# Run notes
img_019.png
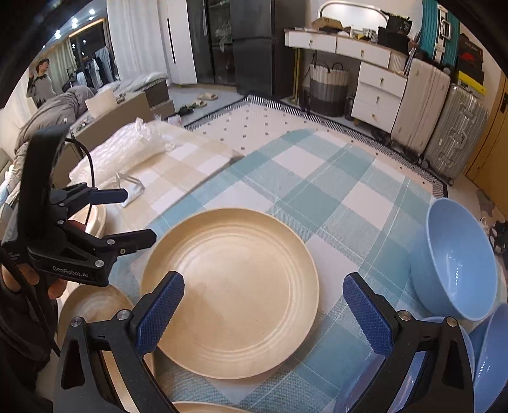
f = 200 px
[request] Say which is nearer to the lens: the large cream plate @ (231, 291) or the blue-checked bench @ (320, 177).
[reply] large cream plate
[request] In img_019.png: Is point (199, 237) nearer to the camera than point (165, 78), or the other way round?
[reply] point (199, 237)
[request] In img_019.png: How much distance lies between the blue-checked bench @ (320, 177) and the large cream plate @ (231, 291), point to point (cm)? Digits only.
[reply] 27.1
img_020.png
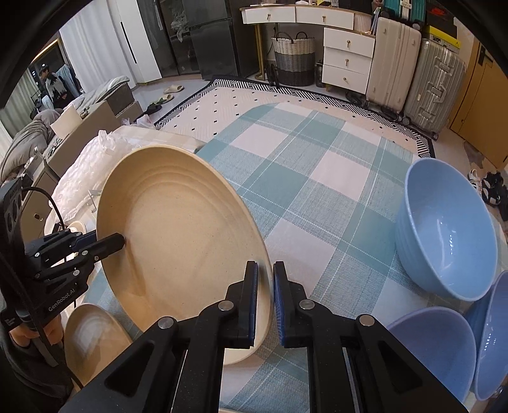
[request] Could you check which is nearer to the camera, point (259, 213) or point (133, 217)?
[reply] point (133, 217)
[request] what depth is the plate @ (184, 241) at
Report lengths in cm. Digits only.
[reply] 15.2
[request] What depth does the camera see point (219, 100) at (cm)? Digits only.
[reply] 162.5
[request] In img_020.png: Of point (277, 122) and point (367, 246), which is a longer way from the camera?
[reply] point (277, 122)
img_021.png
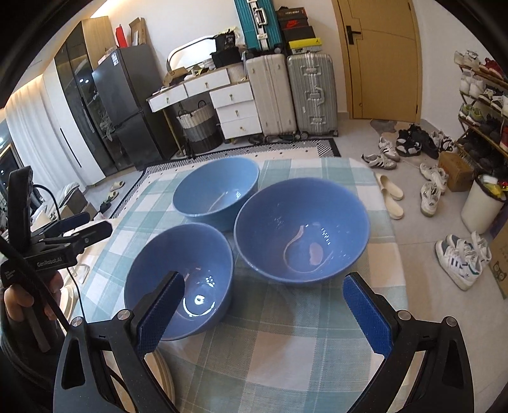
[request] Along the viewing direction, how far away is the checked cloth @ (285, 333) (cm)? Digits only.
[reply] 27.4
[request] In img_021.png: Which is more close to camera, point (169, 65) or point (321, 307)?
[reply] point (321, 307)
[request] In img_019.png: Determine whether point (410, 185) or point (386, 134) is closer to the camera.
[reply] point (410, 185)
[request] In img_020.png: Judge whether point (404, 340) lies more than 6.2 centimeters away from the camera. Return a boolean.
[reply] true
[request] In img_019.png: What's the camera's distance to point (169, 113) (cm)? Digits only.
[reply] 154.9
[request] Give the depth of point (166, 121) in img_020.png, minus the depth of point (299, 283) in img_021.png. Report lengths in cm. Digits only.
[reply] 135.1
